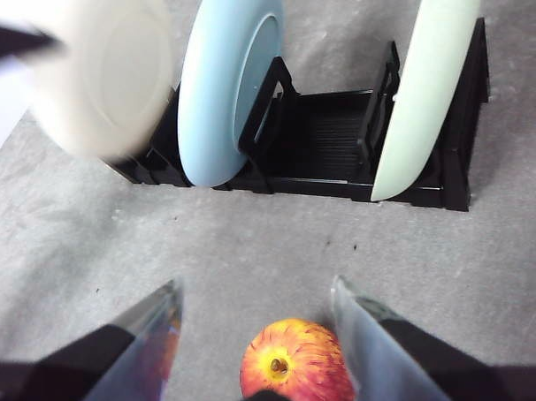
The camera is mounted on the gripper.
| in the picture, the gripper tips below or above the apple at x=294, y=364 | above |
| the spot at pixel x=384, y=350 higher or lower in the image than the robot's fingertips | lower |
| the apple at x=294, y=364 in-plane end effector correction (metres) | 0.02 right and 0.11 down |
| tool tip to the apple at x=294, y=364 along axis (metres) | 0.08 |
